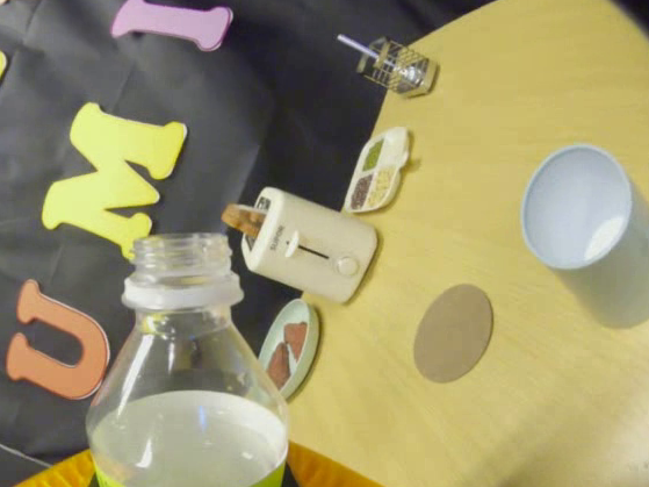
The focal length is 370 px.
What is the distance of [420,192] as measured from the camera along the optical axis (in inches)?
21.90

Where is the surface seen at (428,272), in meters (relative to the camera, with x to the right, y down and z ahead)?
(0.130, 0.035, 0.446)

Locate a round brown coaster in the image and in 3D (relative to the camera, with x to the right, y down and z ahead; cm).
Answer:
(454, 332), at (13.4, 9.1, 34.4)

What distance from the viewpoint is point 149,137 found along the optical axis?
2.415 feet

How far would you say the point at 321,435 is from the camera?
1.475 ft

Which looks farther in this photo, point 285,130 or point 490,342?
point 285,130

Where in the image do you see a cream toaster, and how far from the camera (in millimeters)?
(309, 244), 507 millimeters

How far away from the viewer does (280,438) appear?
93mm

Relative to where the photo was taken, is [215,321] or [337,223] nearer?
[215,321]

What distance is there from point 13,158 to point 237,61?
1.986ft

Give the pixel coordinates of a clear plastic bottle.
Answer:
[186,424]

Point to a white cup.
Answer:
[589,221]

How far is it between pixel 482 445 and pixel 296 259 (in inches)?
13.96

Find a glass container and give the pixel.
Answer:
(395, 67)

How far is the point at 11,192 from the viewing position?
0.664 m

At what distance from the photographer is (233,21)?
28.65 inches

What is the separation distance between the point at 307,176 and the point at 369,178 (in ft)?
0.629

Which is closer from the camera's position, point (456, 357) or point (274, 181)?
point (456, 357)

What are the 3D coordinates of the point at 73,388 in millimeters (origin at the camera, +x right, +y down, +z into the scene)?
(-619, 425, 725)

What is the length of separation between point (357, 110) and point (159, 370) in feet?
2.734

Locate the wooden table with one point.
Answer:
[554, 424]

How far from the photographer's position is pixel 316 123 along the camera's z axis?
0.797 m

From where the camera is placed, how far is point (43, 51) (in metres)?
0.638
